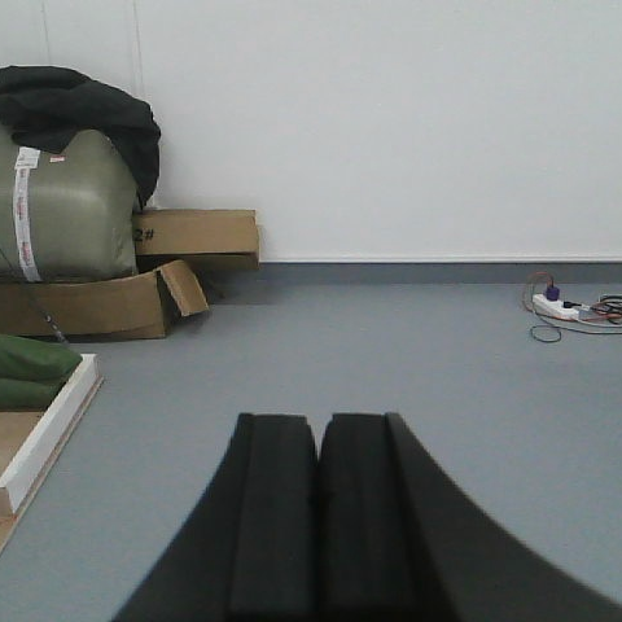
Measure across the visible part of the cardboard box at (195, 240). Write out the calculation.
True size ≈ 23.4 cm
Edge pixels: (195, 210), (195, 268)
Size in the image = 268 − 210 = 58 px
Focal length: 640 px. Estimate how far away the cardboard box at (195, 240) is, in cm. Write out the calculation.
Depth = focal length × true size ÷ size in the image = 640 × 23.4 ÷ 58 = 258.2 cm
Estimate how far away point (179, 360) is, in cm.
214.9
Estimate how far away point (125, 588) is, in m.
1.251
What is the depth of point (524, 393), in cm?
195.3
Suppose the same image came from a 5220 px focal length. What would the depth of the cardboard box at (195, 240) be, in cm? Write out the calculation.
Depth = focal length × true size ÷ size in the image = 5220 × 23.4 ÷ 58 = 2106.0 cm
